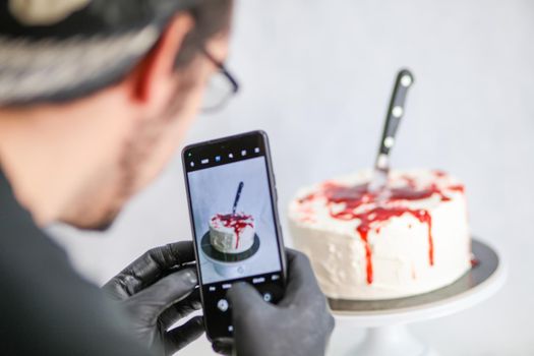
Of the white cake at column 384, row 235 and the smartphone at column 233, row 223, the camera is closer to the smartphone.
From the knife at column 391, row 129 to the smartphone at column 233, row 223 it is 28.7 centimetres.
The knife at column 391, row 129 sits 103.2 centimetres from the camera.
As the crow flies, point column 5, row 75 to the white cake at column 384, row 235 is 34.6 centimetres.
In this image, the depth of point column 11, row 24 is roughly 80.7 centimetres.
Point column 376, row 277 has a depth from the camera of 96.3 centimetres.
